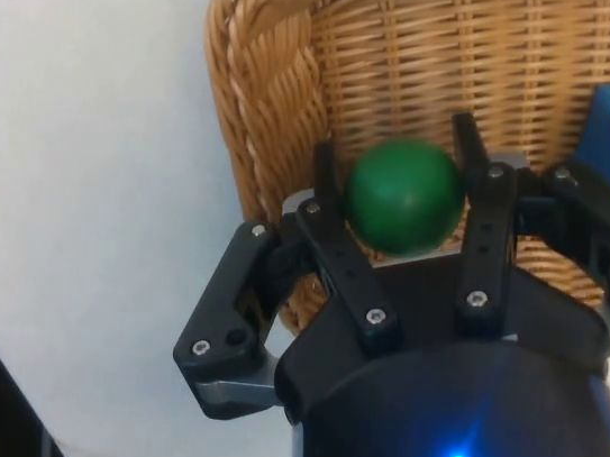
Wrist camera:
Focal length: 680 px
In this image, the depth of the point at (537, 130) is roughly 0.296 metres.
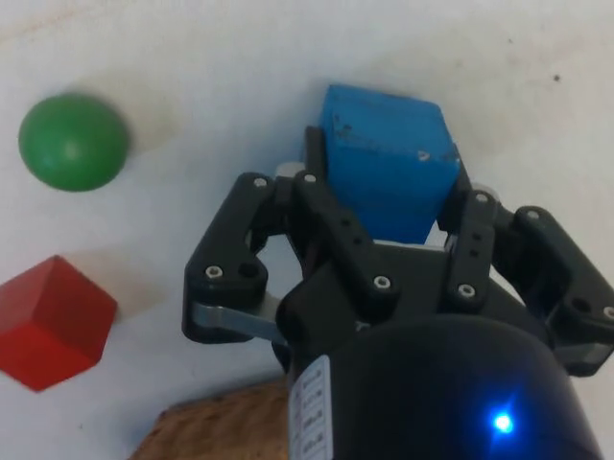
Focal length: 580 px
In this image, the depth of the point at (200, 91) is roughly 0.269 metres.
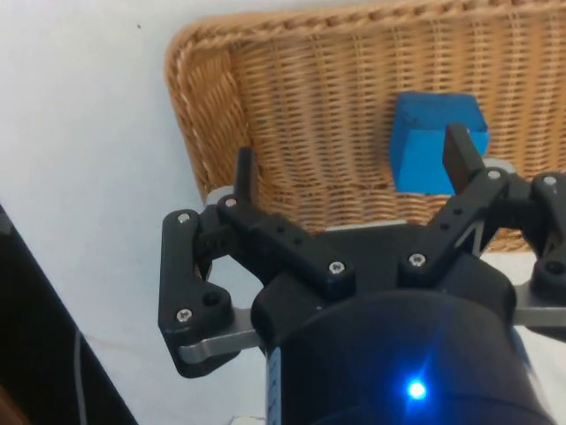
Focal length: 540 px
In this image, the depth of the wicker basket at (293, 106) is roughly 0.385 metres.
